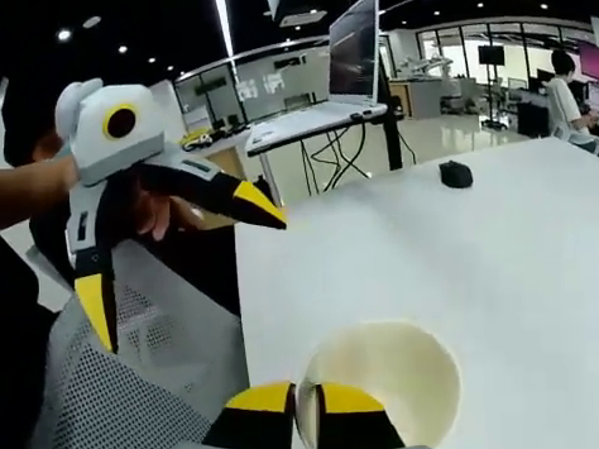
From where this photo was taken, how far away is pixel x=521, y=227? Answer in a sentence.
It's about 30.5 cm away.

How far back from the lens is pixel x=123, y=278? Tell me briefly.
21.5 cm or so.

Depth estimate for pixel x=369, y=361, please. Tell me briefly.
Close to 11.4 cm.

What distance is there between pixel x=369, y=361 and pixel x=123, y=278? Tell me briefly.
~23.1 cm

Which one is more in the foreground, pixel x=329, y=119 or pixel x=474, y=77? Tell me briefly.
Looks like pixel x=329, y=119.

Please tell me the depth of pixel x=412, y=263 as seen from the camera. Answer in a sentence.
It's 30.9 cm away.

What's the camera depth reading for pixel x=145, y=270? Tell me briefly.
Roughly 24.1 cm.

